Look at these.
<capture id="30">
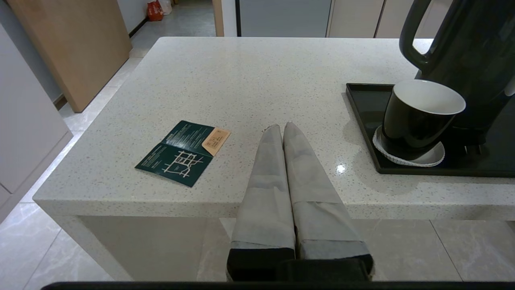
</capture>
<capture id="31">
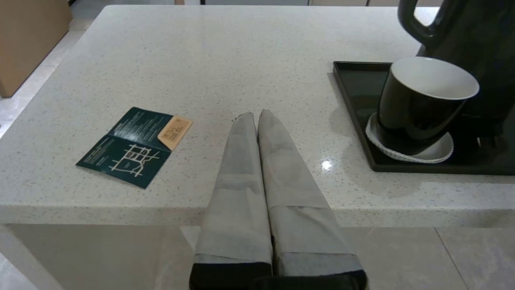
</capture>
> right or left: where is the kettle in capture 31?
Right
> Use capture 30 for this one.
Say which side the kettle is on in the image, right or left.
Right
